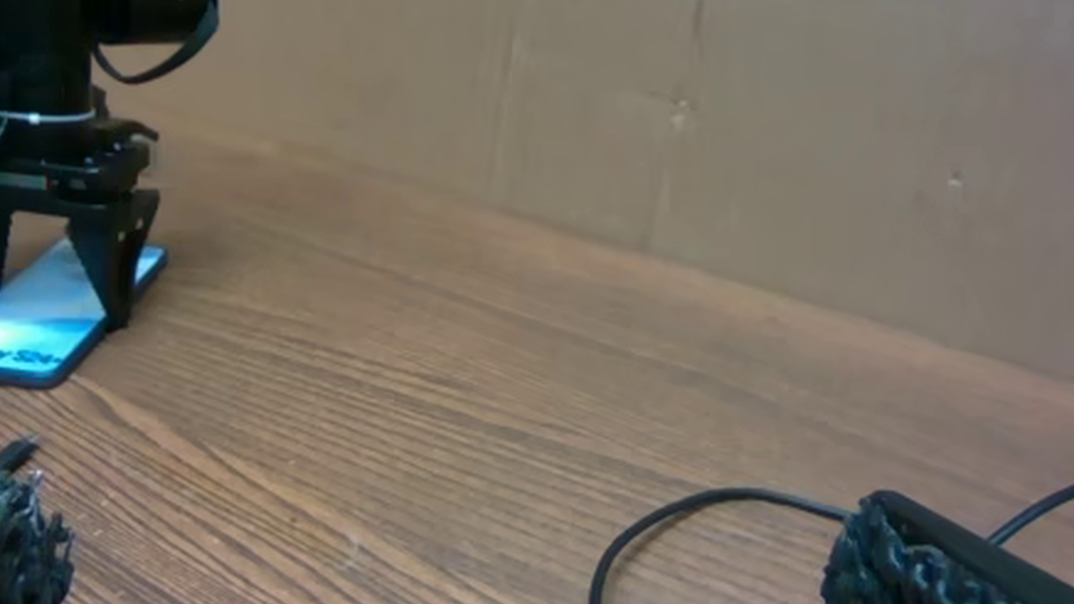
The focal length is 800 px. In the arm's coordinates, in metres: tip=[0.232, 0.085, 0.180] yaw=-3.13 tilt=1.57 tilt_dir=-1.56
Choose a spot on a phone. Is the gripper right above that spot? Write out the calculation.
Phone: at (33, 329)
Going straight down, the gripper lands: below the picture
Gap right in the picture: about -0.218 m
Gap up in the picture: about 0.306 m
Picture right, in the arm's axes = (cos(yaw), sin(yaw)) = (cos(-3.13), sin(-3.13)) = (-1.000, -0.012)
Picture up, in the arm's axes = (-sin(yaw), cos(yaw)) = (0.012, -1.000)
Move = gap right * picture right + gap up * picture up = -0.218 * (-1.000, -0.012) + 0.306 * (0.012, -1.000) = (0.222, -0.303) m
New position = tip + move = (0.232, 0.085) + (0.222, -0.303) = (0.454, -0.218) m
Length of the move = sqrt(0.222^2 + (-0.303)^2) = 0.376 m
Lined up (within 0.02 m)? 0.376 >= 0.02, so no
